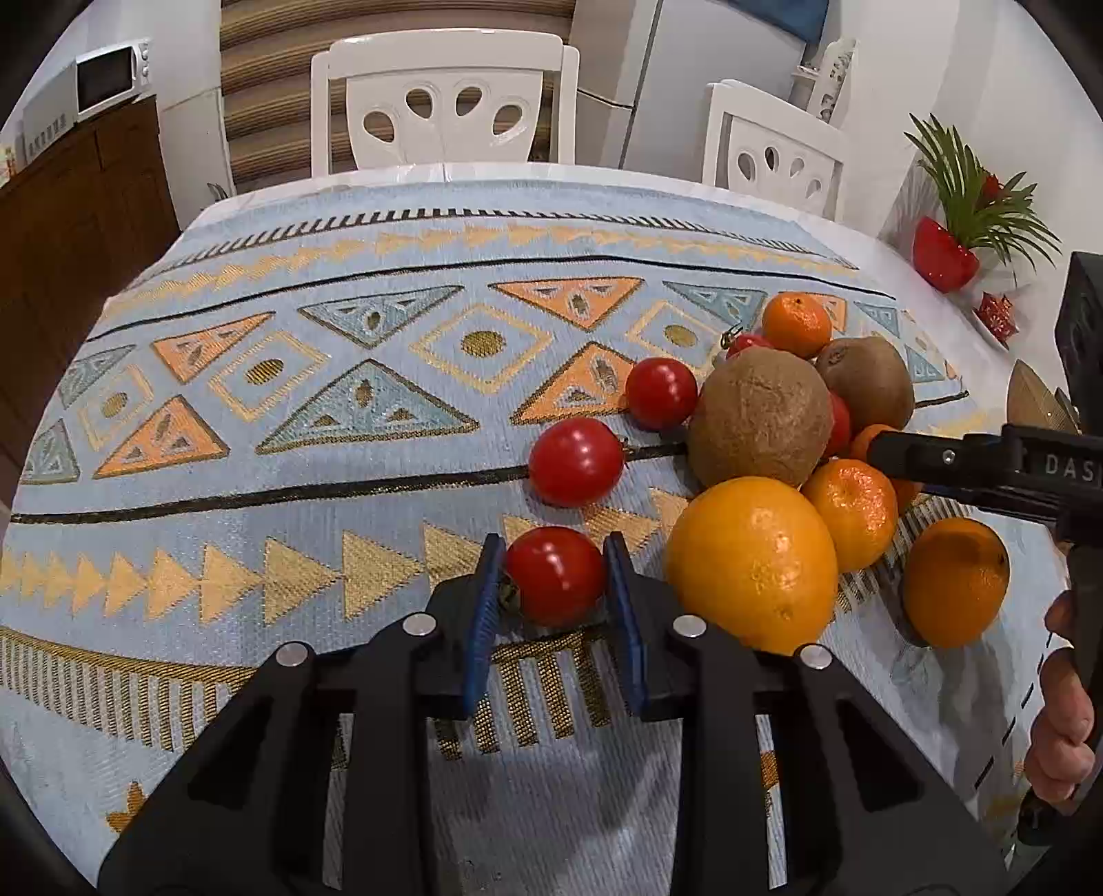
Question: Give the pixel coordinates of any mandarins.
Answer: (855, 514)

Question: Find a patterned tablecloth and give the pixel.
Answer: (276, 483)

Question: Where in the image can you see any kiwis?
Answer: (762, 426)

